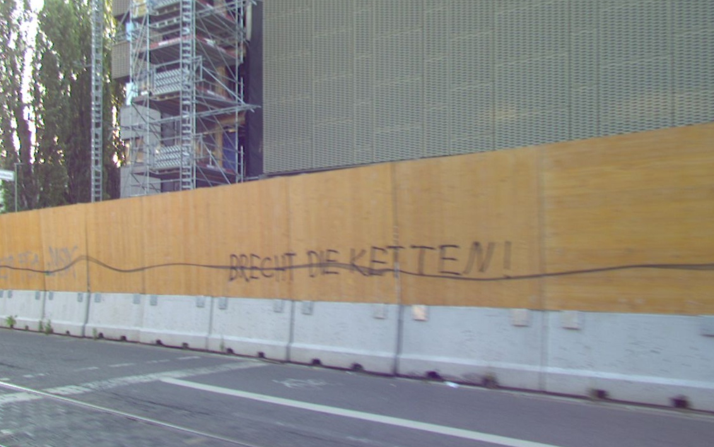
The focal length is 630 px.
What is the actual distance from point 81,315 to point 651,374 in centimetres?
1129

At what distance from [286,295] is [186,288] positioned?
2.54 meters

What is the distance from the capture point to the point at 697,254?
746cm

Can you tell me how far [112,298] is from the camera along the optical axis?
13114 millimetres

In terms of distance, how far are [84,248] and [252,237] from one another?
5.20 m

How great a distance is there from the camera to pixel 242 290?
11024 mm

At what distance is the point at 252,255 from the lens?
1087cm

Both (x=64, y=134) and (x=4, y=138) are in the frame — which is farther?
(x=64, y=134)

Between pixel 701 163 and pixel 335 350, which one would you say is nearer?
pixel 701 163

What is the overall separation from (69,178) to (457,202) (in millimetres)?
49748

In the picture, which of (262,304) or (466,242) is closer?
(466,242)

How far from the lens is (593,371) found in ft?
25.6

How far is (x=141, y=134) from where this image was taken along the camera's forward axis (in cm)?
2792

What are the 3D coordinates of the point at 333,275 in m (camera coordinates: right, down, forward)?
(-0.39, 0.80, 9.87)

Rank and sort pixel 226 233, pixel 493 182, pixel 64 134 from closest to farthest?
pixel 493 182, pixel 226 233, pixel 64 134

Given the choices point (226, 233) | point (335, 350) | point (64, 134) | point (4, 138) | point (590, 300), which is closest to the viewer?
point (590, 300)

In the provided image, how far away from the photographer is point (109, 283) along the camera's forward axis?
43.4 feet

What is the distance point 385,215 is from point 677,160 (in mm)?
3585

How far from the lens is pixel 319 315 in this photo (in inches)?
393

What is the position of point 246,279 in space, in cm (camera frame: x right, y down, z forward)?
(-196, 96, 1095)

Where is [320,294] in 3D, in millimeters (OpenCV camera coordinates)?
(-598, 1102, 10011)

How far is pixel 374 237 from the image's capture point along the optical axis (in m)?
9.45

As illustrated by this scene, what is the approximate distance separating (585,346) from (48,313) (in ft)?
39.8
